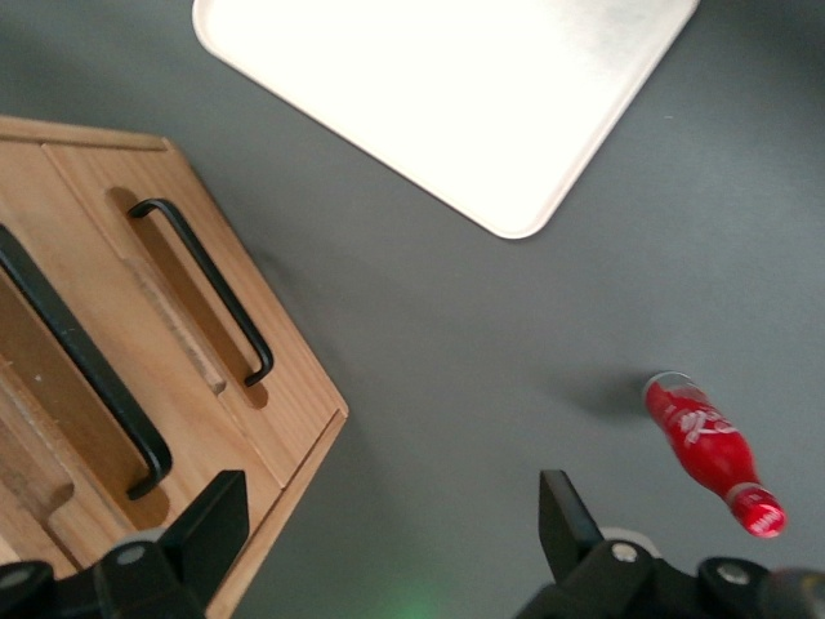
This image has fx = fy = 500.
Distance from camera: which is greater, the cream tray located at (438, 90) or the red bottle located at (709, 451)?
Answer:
the cream tray
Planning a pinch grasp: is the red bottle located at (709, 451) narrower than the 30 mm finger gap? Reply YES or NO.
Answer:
NO
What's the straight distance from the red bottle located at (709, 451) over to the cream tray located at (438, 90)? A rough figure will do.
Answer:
380 mm
